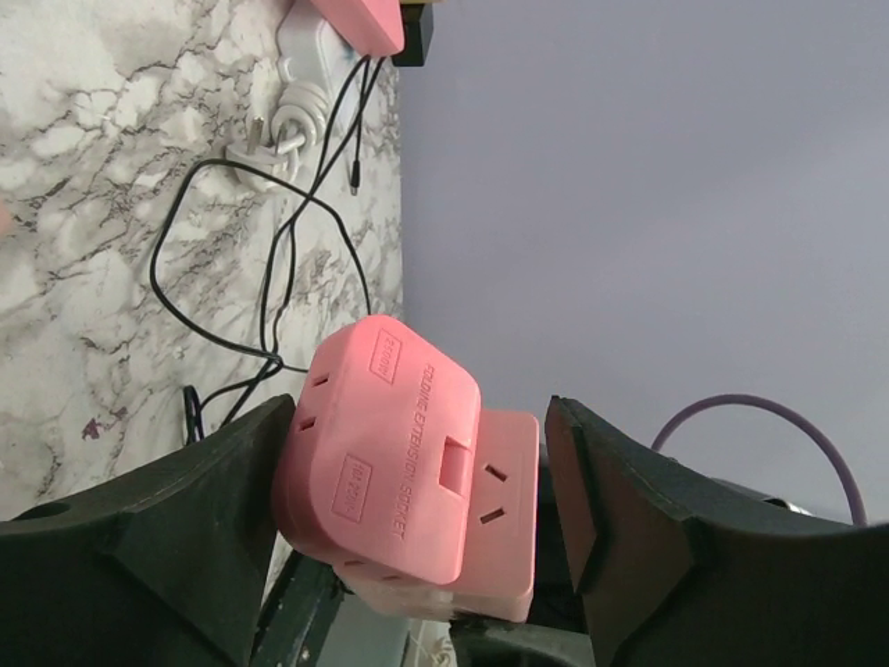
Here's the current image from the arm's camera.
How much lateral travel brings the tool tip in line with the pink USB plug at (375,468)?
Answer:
0.012 meters to the left
